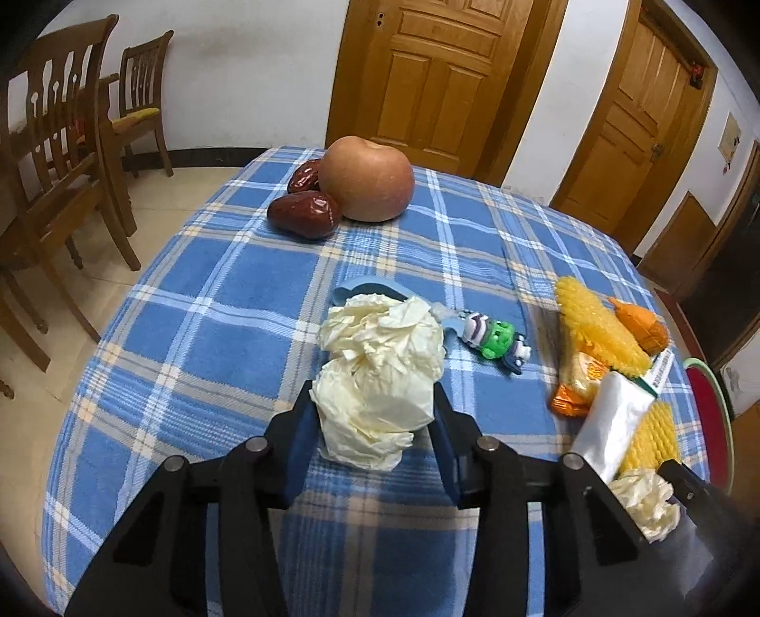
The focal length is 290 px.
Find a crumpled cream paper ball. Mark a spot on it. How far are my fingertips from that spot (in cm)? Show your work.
Where the fingertips would meet: pixel (376, 390), depth ≈ 13.1 cm
Crumpled cream paper ball: pixel (380, 375), depth ≈ 9.5 cm
Forward = object depth - fingertip depth = 9.5 - 13.1 = -3.6 cm
Right of the fingertips ≈ 0.2 cm
Down from the fingertips ≈ -1.4 cm
Distance = √(forward² + right² + down²) = √((-3.6)² + 0.2² + (-1.4)²) = 3.9 cm
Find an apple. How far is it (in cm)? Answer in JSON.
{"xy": [366, 181], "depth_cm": 18.8}
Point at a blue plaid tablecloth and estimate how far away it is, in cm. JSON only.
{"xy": [214, 304], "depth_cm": 15.0}
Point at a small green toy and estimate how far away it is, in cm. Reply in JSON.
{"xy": [497, 337], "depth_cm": 15.1}
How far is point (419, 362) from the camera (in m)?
0.098
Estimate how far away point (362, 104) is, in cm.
131.4
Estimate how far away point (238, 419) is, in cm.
11.4
